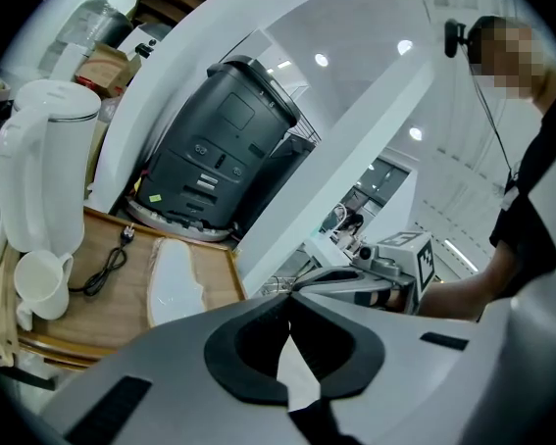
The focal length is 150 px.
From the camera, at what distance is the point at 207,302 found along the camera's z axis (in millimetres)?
302

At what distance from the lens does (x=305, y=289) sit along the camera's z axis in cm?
13.1

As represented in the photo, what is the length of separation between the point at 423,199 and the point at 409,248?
409.1 cm

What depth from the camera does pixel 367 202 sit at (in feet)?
17.967

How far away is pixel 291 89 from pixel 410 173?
5485mm

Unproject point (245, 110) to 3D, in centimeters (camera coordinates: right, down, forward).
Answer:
(-16.5, -54.9, 62.0)

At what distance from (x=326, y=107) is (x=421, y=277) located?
640.6 cm

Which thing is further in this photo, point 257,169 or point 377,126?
point 257,169

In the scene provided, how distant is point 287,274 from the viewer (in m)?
1.426

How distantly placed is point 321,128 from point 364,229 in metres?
4.265

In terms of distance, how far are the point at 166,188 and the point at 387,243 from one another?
2.943 feet

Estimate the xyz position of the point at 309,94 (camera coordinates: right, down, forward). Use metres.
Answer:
(1.038, -4.558, 4.206)

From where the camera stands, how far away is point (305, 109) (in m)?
4.590

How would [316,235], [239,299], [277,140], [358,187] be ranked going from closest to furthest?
[239,299] → [277,140] → [316,235] → [358,187]

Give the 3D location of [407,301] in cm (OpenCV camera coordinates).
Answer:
(14.2, 8.9, 11.8)

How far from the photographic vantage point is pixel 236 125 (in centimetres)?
64.9

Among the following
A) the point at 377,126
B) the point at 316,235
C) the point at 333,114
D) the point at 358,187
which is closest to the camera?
the point at 377,126

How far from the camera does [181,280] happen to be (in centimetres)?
27.2

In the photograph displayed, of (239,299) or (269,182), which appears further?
(269,182)

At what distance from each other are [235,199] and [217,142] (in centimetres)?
37.4

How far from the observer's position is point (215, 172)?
740mm

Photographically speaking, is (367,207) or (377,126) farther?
(367,207)

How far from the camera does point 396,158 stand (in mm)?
4526
